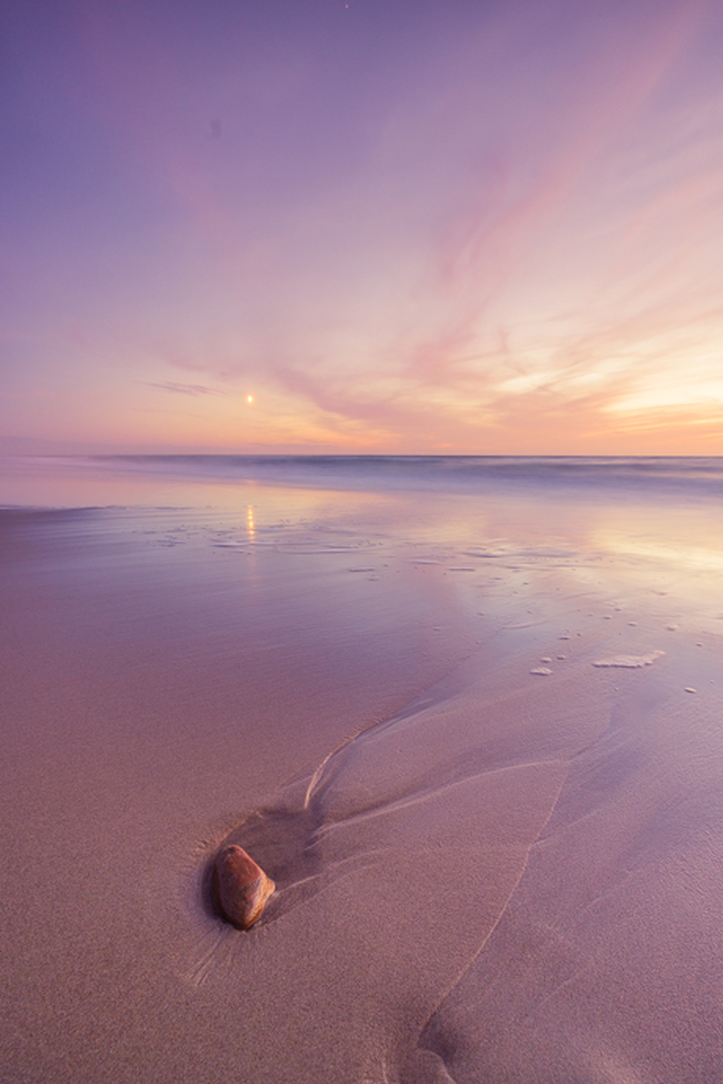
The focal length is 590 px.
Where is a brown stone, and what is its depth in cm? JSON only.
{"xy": [239, 886], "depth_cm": 76.1}
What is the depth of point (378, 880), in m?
0.808
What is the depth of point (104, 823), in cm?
87.8
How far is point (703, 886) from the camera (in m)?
0.797
